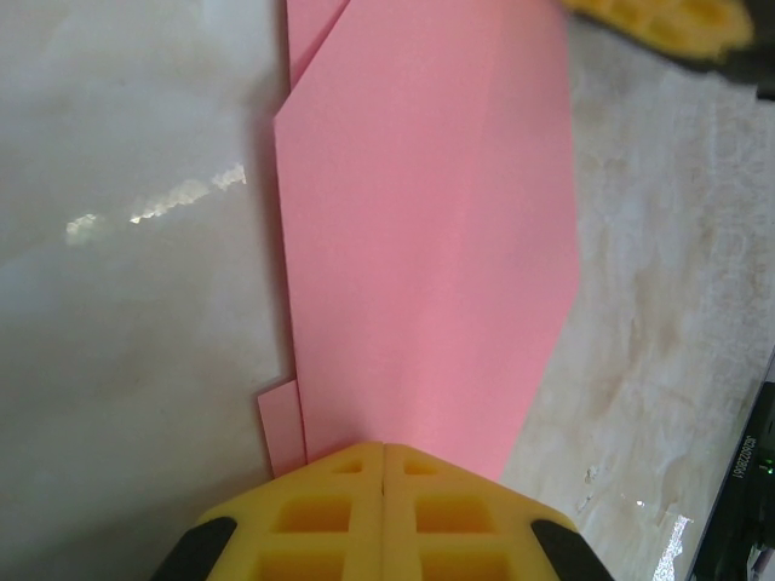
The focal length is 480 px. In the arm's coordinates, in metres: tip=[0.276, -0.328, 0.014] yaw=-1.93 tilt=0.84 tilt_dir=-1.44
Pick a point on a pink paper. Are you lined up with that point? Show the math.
Pink paper: pixel (279, 404)
Going straight down, the gripper lands at: (372, 462)
Gap right in the picture ≈ -0.021 m
Gap up in the picture ≈ 0.017 m
Picture right, in the arm's axes = (cos(yaw), sin(yaw)) = (cos(-1.93), sin(-1.93)) = (-0.352, -0.936)
Picture up, in the arm's axes = (-sin(yaw), cos(yaw)) = (0.936, -0.352)
Move = gap right · picture right + gap up · picture up = -0.021 · (-0.352, -0.936) + 0.017 · (0.936, -0.352) = (0.023, 0.014) m
New position = tip + move = (0.276, -0.328) + (0.023, 0.014) = (0.299, -0.314) m
Distance to move = √(0.023² + 0.014²) = 0.027 m
Lined up (within 0.02 m)? 0.027 ≥ 0.02, so no
